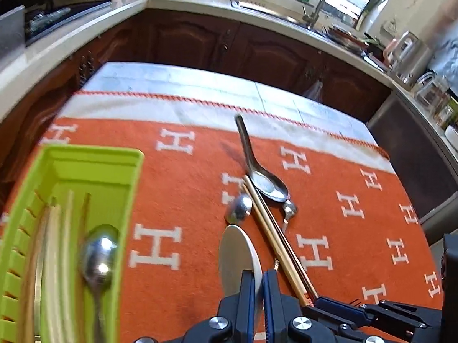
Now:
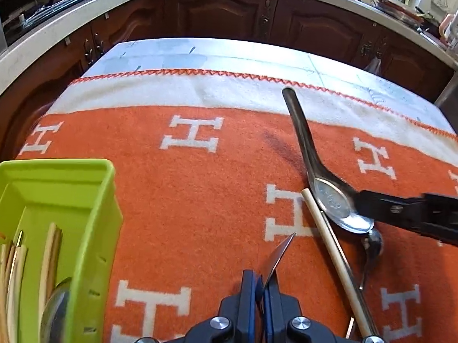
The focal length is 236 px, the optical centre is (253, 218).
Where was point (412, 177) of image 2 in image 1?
[325, 172]
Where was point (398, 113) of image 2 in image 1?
[320, 129]
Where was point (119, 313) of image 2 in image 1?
[136, 243]
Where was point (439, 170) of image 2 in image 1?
[350, 169]
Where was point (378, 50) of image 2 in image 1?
[320, 75]
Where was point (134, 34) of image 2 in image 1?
[114, 52]
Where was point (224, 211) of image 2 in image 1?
[198, 187]
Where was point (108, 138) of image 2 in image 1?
[118, 140]
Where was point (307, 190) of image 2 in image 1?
[247, 177]
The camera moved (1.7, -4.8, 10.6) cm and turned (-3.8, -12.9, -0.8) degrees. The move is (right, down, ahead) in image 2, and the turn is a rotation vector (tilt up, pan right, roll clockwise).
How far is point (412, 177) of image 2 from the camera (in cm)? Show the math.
Match in image 1: (325, 172)
Lens distortion: too large to triangulate
Depth by eye ≈ 21.1 cm
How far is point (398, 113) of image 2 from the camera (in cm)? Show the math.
Match in image 1: (320, 129)
Lens distortion: too large to triangulate
Depth by eye ≈ 27.3 cm
